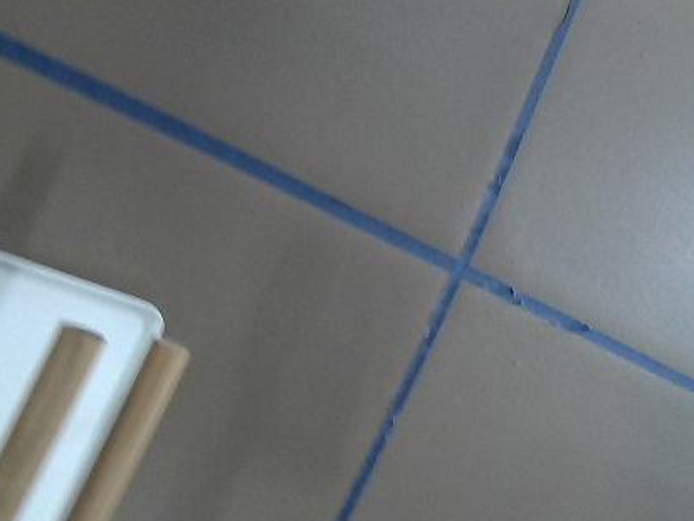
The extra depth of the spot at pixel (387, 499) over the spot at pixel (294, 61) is 3.3 in.
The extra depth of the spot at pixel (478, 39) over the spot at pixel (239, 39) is 2.8 in.
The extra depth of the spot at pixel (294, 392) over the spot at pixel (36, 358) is 3.0 in.
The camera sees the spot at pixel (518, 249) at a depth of 20.2 in.
